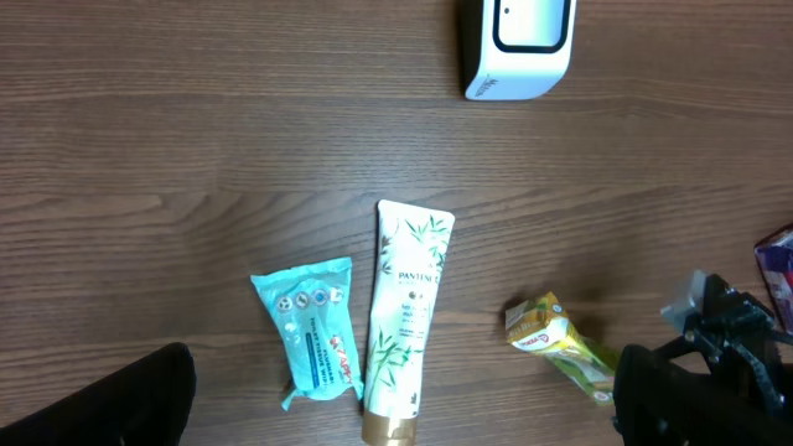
### left or right to line up w/ the tube @ (x=414, y=227)?
Right

### How far are the gripper fingertips from the teal packet @ (x=304, y=291) (m)?
0.262 m

### Along the gripper's pointing direction, would the tube @ (x=414, y=227) lie beyond a 0.1 m advance? Yes or no?
Yes

